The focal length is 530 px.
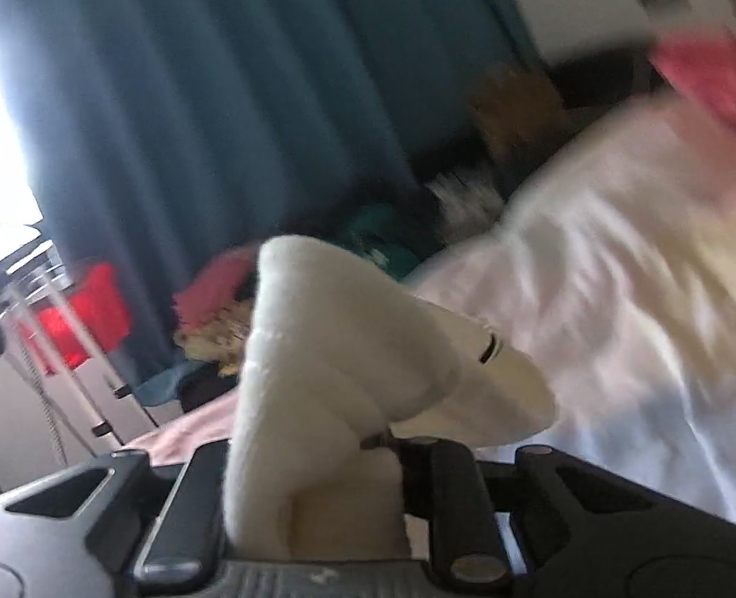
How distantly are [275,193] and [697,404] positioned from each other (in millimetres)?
1426

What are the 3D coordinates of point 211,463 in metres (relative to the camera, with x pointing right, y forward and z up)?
(-0.027, 0.086, -0.029)

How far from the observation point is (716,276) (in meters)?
0.43

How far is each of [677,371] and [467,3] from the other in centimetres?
168.2

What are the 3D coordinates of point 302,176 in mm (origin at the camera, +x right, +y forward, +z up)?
(-202, 1605, 380)

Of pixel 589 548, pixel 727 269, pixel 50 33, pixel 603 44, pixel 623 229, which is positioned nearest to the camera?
pixel 589 548

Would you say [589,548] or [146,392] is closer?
[589,548]

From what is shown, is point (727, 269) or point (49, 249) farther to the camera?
point (49, 249)

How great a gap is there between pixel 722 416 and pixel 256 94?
1.52m

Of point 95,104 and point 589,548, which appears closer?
point 589,548

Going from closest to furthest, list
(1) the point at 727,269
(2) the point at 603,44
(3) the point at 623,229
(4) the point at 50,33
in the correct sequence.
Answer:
(1) the point at 727,269 < (3) the point at 623,229 < (4) the point at 50,33 < (2) the point at 603,44

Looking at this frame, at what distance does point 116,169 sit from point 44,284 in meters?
0.49

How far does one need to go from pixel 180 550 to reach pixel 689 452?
34.8cm

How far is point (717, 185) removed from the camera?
532 mm

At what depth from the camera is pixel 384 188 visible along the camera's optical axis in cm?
143.0

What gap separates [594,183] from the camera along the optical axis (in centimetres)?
62.4

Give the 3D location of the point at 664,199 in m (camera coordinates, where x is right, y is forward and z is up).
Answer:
(0.355, 0.552, 0.117)

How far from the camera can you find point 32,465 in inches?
61.47

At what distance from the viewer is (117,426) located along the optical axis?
3.723 feet

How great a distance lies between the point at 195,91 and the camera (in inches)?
57.37

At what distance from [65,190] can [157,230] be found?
31.9cm

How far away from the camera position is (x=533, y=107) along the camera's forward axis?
4.586ft

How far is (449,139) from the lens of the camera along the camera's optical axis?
1702 mm
